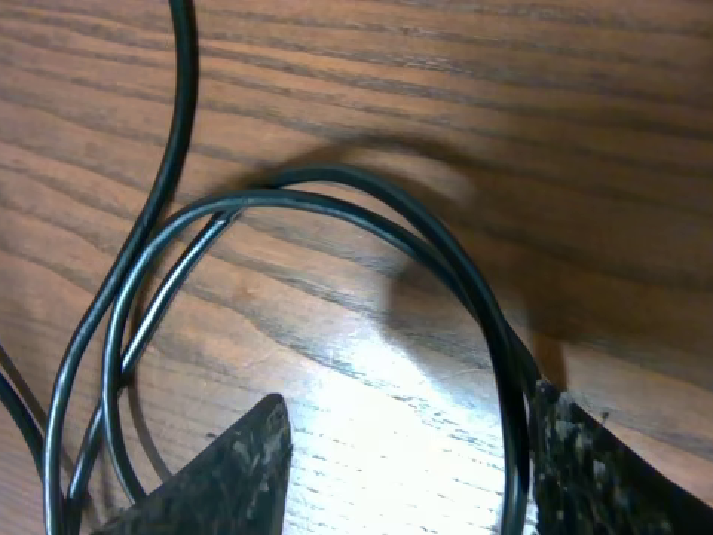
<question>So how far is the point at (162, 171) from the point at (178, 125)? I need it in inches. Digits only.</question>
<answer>0.6</answer>
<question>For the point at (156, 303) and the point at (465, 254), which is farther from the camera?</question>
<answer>point at (156, 303)</answer>
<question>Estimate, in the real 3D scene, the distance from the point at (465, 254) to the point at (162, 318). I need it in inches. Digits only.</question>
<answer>3.7</answer>
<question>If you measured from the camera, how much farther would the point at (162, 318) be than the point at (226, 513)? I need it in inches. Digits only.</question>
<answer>3.3</answer>
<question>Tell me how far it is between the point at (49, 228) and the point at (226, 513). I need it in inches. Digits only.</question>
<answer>5.3</answer>
